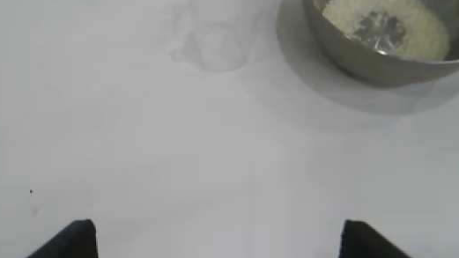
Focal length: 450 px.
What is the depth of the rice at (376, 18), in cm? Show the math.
Real size ≈ 13.3 cm
Endpoints: (328, 2), (449, 42)
Apparent size = √((449 − 328)² + (42 − 2)²) = 127 px
Distance = focal length × real size / apparent size = 450 × 13.3 / 127 = 47.1 cm
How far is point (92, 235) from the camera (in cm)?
11.9
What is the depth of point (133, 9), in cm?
50.9
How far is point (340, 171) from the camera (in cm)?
42.3
